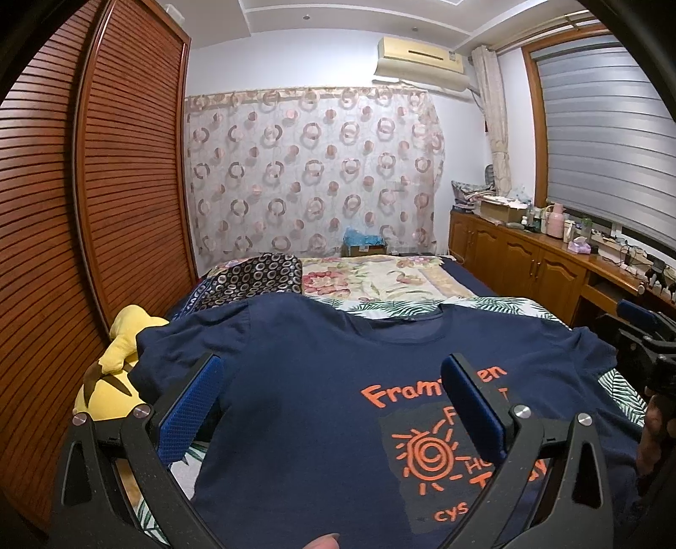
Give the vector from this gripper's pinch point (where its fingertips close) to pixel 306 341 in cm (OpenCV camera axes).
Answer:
(-3.0, 3.5, 19.0)

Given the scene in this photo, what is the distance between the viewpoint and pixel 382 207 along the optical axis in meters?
2.135

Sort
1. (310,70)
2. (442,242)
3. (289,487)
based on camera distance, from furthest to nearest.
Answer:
1. (442,242)
2. (310,70)
3. (289,487)

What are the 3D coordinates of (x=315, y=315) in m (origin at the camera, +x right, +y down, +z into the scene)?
(-0.021, 0.044, 0.375)

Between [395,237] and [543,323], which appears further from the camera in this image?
[395,237]

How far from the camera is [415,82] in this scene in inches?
66.97

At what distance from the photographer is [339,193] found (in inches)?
81.50

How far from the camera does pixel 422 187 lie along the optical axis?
6.856 feet

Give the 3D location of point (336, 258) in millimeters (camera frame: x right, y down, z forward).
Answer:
(36, -156, 1544)

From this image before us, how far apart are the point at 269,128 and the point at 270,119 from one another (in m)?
0.080

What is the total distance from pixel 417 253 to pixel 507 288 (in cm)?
90.5

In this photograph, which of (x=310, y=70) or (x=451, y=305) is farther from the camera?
(x=310, y=70)

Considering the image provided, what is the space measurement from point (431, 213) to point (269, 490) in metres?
2.369

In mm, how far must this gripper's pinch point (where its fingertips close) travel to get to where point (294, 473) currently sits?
133

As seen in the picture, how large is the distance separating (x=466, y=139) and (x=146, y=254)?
2619 millimetres

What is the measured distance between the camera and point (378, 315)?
0.444 metres

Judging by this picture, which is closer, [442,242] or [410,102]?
[410,102]

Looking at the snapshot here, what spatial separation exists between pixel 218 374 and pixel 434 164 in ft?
7.928

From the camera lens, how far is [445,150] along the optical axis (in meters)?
2.004

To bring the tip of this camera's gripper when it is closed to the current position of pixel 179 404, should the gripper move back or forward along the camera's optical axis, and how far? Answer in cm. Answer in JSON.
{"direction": "back", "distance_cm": 6.1}

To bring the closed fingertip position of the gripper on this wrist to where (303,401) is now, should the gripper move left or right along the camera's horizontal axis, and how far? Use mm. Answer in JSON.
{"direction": "left", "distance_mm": 27}

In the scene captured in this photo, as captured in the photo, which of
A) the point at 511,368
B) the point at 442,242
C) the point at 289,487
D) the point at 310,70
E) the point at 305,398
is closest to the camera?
the point at 289,487

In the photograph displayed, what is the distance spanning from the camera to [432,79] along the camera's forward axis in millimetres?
1643

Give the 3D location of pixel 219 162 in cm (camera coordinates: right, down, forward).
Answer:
(-91.9, -101.4, 186.0)

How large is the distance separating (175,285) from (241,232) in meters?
1.151

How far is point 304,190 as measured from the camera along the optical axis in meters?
2.035

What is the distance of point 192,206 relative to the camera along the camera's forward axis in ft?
6.461
